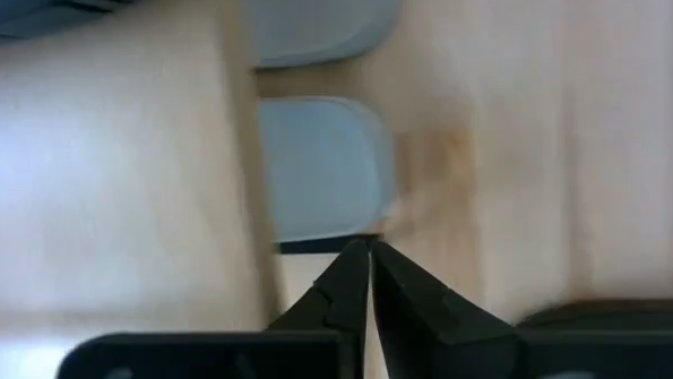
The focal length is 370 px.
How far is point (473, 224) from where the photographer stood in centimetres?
20.1

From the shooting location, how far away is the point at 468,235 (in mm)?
203

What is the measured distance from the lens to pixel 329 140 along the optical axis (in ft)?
0.653

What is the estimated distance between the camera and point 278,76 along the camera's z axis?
21.3cm

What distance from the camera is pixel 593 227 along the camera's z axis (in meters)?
0.186

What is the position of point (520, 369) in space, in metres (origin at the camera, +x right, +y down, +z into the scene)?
(0.018, 0.018, 0.035)

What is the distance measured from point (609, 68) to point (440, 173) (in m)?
0.091

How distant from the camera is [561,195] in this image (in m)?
0.186

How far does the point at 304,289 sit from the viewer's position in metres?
0.237

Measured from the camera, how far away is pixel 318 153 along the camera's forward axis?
7.96 inches

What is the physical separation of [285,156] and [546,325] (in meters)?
0.171

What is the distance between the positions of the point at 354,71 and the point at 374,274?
140 mm

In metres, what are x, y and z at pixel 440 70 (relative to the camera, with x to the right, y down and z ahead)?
(0.054, -0.062, 0.191)

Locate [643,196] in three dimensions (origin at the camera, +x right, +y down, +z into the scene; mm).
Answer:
(150, 3, 177)

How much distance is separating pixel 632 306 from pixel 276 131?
210 millimetres

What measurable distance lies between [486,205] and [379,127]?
0.072 m

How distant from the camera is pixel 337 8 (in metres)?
0.173

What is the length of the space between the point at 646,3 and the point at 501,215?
115 mm
